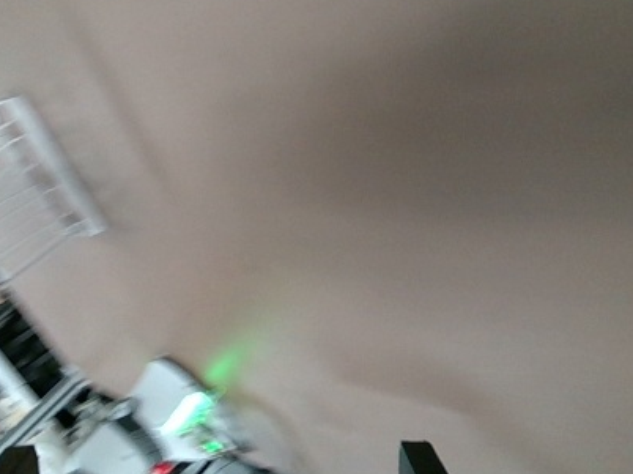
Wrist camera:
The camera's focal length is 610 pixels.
The estimated depth of the holder at (3,189) from the camera is 104.2 cm.
From the look of it, the spot at (473,459) is 68.7 cm from the camera.
The camera's distance to the spot at (41,216) comes out to 102.1 cm.
Of the spot at (115,161) and the spot at (614,350), the camera is farther from the spot at (115,161).
Measured from the camera, the spot at (268,35) is 47.3 cm away.
Measured from the camera, the spot at (236,418) is 107.8 cm away.
The spot at (345,440) has a depth from the camera of 85.8 cm.
